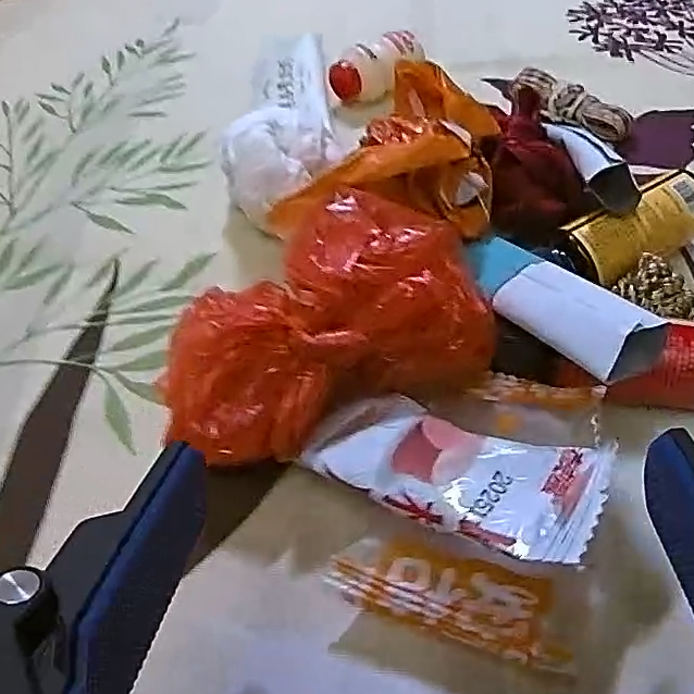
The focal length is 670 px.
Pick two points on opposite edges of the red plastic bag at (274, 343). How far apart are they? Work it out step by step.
Real span ≈ 8.0 cm
Edges: (163, 392), (463, 261)
Span in the image = √((463 − 163)² + (392 − 261)²) = 327 px
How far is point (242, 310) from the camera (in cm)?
14.9
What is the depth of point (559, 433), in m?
0.16
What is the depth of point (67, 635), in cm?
6.3
